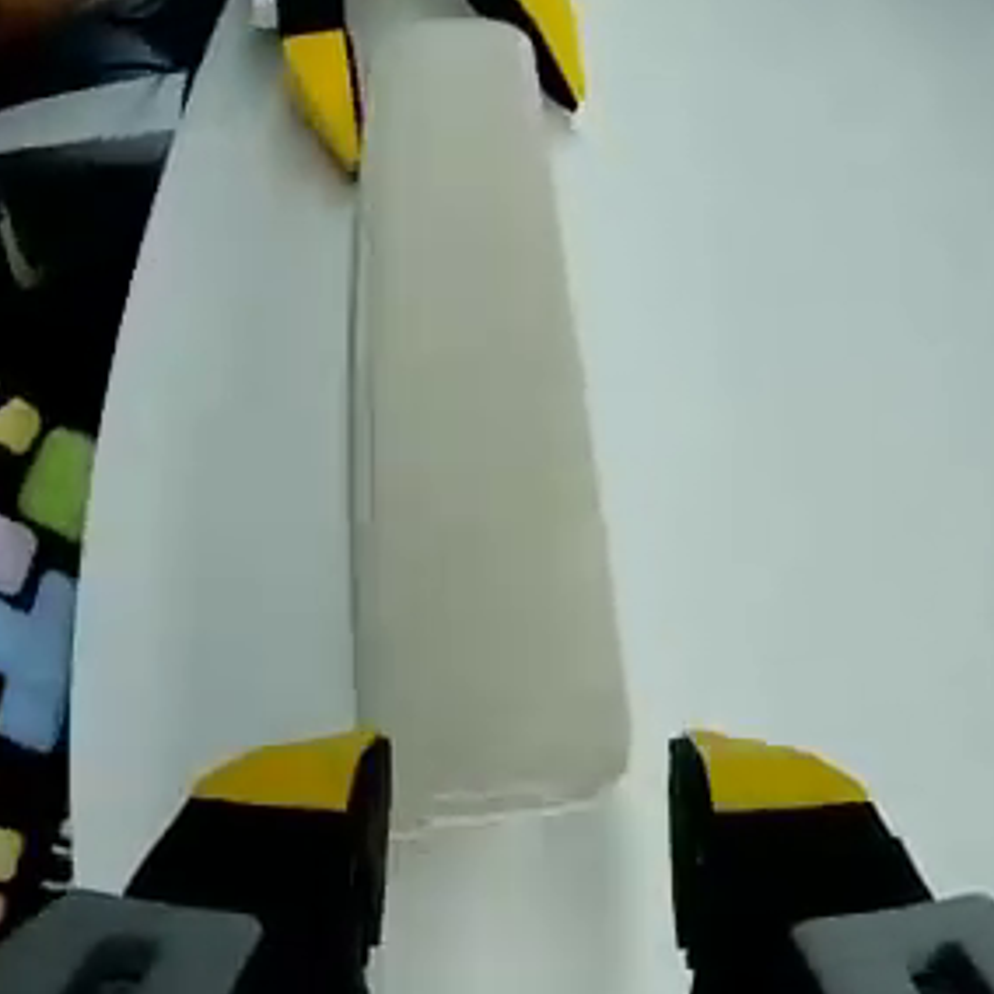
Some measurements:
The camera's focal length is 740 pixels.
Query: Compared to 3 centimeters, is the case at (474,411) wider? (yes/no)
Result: Yes.
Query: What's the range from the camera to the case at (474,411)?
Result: 0.173 meters.
